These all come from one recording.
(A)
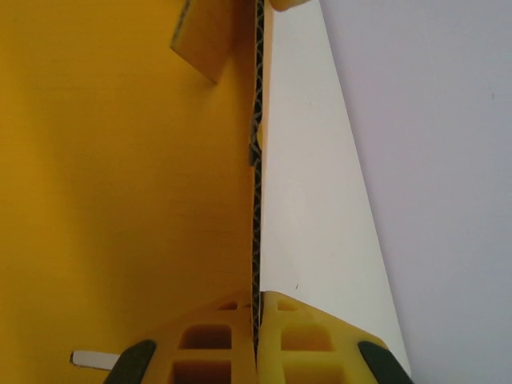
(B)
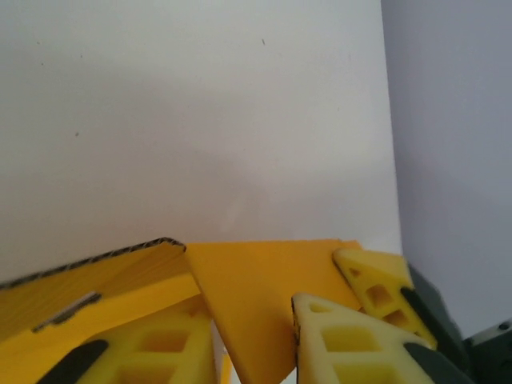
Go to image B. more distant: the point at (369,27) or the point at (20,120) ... The point at (369,27).
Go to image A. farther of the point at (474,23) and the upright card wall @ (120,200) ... The point at (474,23).
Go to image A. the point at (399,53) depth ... 40.6cm.
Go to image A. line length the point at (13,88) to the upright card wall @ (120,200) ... 7.0cm.
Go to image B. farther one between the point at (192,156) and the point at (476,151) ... The point at (476,151).
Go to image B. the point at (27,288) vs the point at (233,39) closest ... The point at (27,288).
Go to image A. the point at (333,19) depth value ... 43.4cm.
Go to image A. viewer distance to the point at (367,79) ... 44.0cm.
